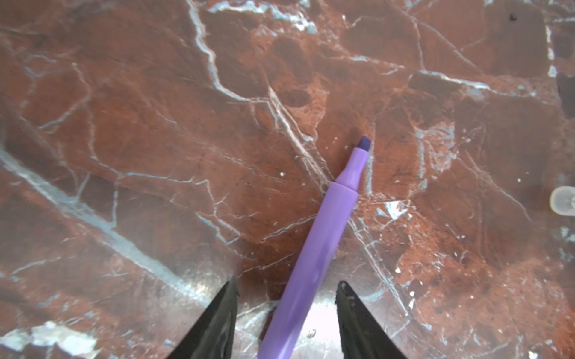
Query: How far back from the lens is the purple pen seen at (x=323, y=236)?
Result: Roughly 9.9 cm from the viewpoint.
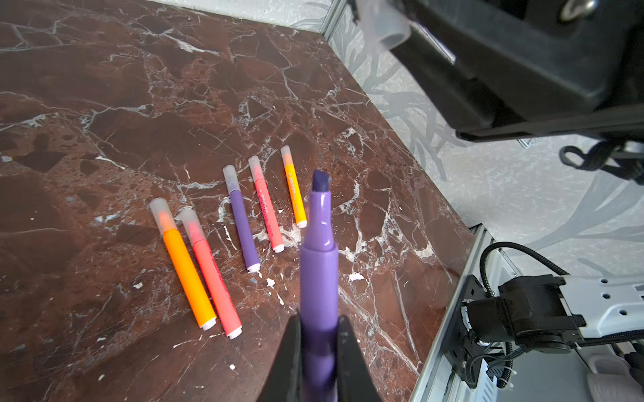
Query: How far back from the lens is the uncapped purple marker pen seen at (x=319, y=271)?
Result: Roughly 7.5 cm from the viewpoint.
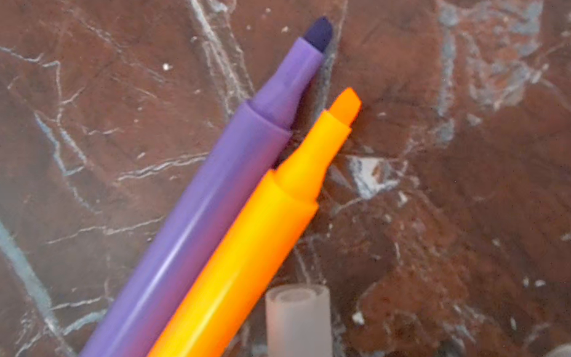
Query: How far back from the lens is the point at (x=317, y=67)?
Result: Roughly 10.3 cm from the viewpoint.
